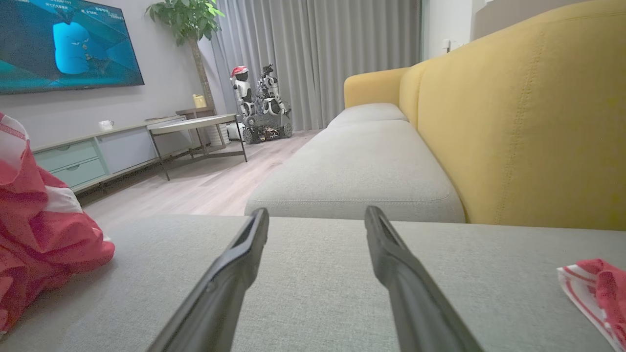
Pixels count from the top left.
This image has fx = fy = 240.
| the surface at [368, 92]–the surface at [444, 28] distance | 88 centimetres. |
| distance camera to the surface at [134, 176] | 249 centimetres. |
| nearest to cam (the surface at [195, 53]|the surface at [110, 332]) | The surface at [110, 332]. |
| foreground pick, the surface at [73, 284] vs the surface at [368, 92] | The surface at [73, 284]. |
